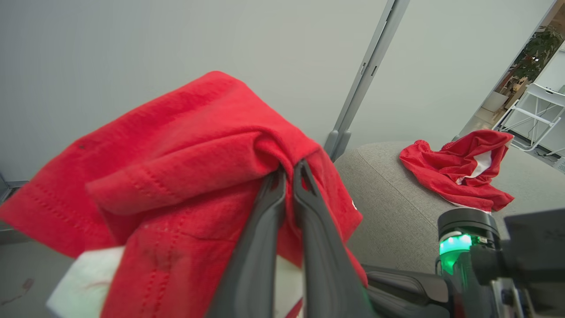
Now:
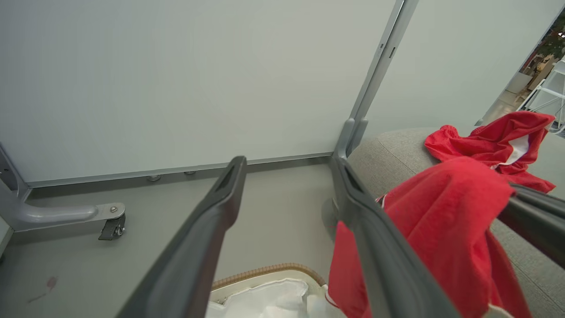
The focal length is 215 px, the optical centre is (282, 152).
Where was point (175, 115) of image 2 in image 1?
hidden
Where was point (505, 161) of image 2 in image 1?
[470, 175]
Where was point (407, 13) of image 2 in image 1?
[388, 35]
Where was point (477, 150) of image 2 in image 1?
[446, 163]
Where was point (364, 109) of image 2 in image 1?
[348, 122]
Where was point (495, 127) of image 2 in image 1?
[462, 143]
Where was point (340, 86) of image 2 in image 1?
[325, 99]
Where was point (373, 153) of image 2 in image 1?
[353, 163]
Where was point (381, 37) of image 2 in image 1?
[363, 56]
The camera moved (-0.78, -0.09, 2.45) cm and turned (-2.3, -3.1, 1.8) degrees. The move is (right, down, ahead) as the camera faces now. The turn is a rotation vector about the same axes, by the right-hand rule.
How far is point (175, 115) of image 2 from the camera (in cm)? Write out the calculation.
In image 1: hidden, so can't triangulate
Depth by eye ≈ 53.5 cm
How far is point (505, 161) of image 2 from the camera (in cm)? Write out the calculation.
In image 1: (470, 175)
Lens distortion: too large to triangulate
Depth by eye ≈ 37.6 cm
